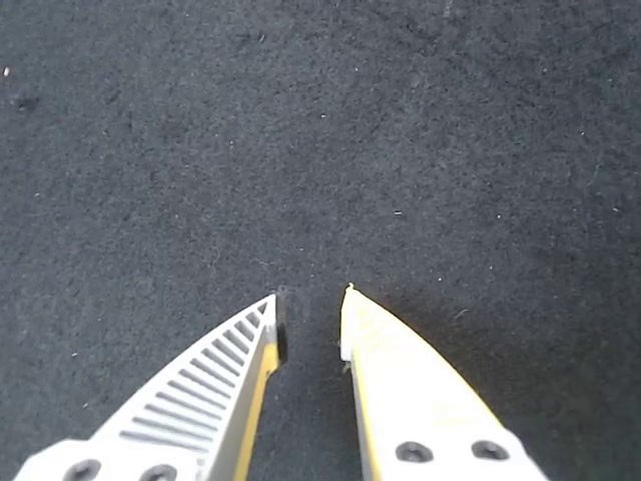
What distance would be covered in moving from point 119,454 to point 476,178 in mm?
130

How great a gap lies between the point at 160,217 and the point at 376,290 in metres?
0.08

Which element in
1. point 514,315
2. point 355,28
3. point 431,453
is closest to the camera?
point 431,453

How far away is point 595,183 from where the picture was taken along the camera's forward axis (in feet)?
0.50

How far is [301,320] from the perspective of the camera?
14.9 centimetres

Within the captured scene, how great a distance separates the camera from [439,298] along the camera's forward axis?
0.15m

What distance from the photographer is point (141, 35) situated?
0.557ft

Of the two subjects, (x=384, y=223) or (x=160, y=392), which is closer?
(x=160, y=392)

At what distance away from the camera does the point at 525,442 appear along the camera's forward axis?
0.14m

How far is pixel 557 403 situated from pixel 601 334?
0.085 ft

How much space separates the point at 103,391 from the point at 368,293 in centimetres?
9.2

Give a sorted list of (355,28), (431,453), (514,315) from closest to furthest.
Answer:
(431,453) < (514,315) < (355,28)

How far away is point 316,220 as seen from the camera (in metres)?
0.15

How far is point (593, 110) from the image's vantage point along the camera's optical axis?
0.515 feet

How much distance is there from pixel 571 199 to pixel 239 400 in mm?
125

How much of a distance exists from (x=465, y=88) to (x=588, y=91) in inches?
1.66

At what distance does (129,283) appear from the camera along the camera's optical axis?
154mm

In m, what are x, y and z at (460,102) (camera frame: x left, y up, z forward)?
(-0.052, 0.046, 0.159)

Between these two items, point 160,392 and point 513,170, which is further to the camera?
point 513,170

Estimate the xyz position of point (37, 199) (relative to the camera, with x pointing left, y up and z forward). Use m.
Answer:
(0.096, 0.012, 0.161)

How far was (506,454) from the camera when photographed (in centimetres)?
7.3

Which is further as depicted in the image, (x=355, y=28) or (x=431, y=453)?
(x=355, y=28)

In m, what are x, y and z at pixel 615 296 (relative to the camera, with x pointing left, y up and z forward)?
(-0.097, -0.019, 0.145)
